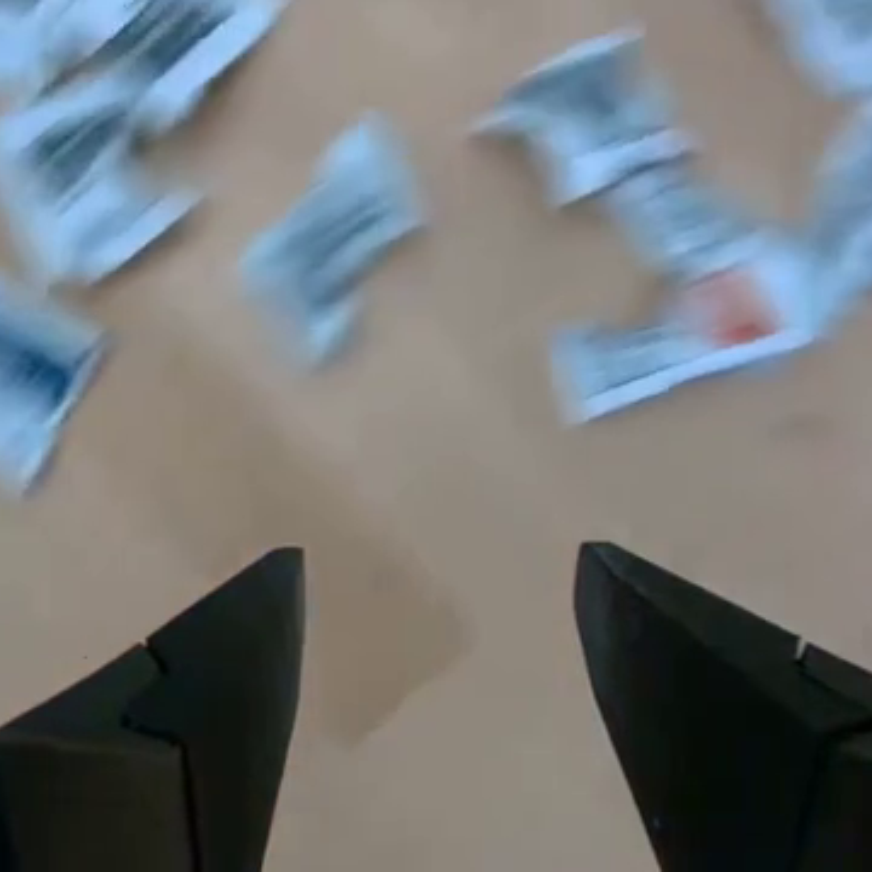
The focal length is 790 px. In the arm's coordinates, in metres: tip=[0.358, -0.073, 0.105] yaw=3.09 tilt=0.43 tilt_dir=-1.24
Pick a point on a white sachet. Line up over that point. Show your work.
White sachet: at (306, 262)
Spot straight below the gripper: (465, 525)
Error right in the image ≈ -0.042 m
Error up in the image ≈ 0.070 m
Image right, in the arm's axes = (cos(yaw), sin(yaw)) = (cos(3.09), sin(3.09)) = (-0.999, 0.052)
Image up, in the arm's axes = (-sin(yaw), cos(yaw)) = (-0.052, -0.999)
Move = error right × image right + error up × image up = -0.042 × (-0.999, 0.052) + 0.070 × (-0.052, -0.999) = (0.038, -0.072) m
Goal = tip + move = (0.358, -0.073) + (0.038, -0.072) = (0.396, -0.145) m
Distance to move = √(0.038² + (-0.072)²) = 0.081 m
Lined up before the move (within 0.02 m)? 0.081 ≥ 0.02, so no
